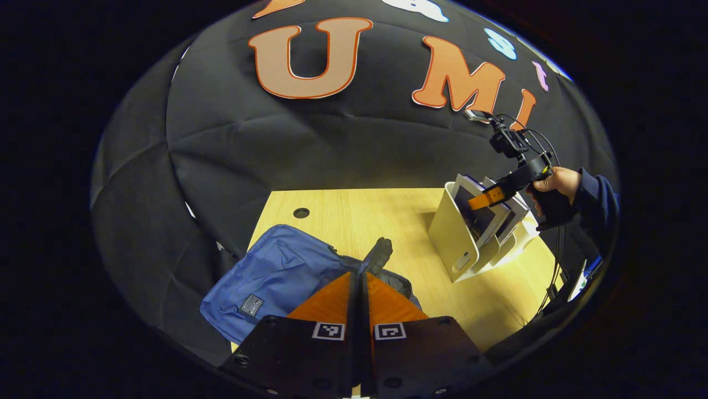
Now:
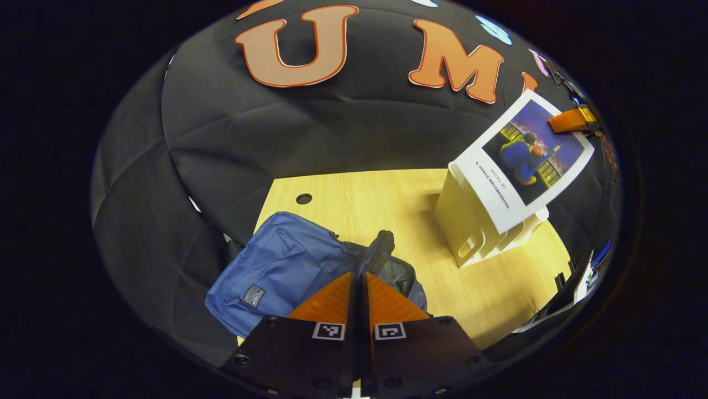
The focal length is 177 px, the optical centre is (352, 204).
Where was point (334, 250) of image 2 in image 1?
[333, 264]
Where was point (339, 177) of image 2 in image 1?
[337, 192]
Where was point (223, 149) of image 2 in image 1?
[224, 157]
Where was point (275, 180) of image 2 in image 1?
[273, 193]
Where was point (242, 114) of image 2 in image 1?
[247, 123]
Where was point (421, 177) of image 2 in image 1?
[417, 196]
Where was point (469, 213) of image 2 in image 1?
[464, 231]
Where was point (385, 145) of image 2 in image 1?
[384, 163]
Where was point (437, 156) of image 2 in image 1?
[434, 176]
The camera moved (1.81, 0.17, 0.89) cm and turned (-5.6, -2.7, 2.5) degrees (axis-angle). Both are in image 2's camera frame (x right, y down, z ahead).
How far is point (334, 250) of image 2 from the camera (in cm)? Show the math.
Same point in image 1: (333, 264)
Lens distortion: too large to triangulate
Estimated depth ≈ 34.1 cm
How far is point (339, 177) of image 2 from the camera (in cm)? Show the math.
Same point in image 1: (337, 192)
Lens distortion: small
With the camera's turn undone = (337, 192) rotated by (5.6, 2.7, -2.5) degrees = (344, 175)
Disparity in x = 344 - 339 = 5 px, too small to triangulate
Estimated depth ≈ 66.9 cm
